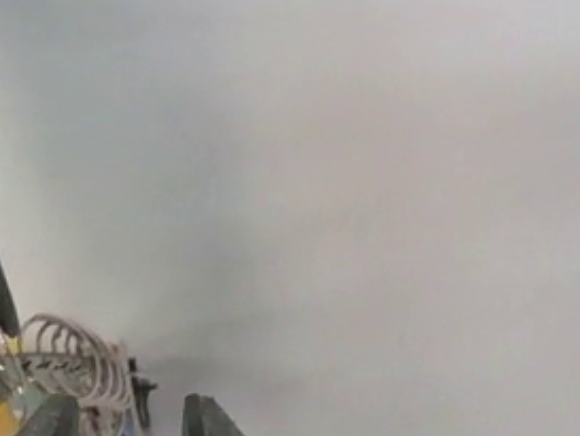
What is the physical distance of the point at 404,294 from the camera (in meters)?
0.38

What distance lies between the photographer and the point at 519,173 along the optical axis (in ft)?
1.38

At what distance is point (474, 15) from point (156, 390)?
9.33 inches

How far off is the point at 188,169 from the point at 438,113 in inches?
4.60

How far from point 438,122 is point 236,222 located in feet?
0.35

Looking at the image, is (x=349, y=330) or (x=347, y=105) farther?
(x=347, y=105)

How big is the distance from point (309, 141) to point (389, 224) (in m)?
0.05

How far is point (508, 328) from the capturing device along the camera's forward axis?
1.259 ft

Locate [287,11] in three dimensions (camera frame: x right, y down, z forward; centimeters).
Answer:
(-0.3, -9.2, 43.0)

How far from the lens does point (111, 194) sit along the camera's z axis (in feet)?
1.21

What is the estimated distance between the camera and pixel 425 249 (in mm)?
391

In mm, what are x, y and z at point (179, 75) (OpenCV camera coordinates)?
(-49, -61, 401)

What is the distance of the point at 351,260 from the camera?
1.248 feet

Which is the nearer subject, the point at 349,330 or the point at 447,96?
the point at 349,330

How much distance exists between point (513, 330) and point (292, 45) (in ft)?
0.51

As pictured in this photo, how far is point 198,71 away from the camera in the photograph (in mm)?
404

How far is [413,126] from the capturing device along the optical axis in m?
0.42

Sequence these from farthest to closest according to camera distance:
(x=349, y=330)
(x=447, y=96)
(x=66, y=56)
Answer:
(x=447, y=96), (x=66, y=56), (x=349, y=330)

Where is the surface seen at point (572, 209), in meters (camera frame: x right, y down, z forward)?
(0.118, -0.002, 0.418)

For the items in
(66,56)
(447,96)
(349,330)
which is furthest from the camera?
(447,96)

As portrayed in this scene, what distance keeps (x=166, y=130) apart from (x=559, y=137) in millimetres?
175

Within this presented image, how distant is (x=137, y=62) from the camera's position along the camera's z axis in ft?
1.31
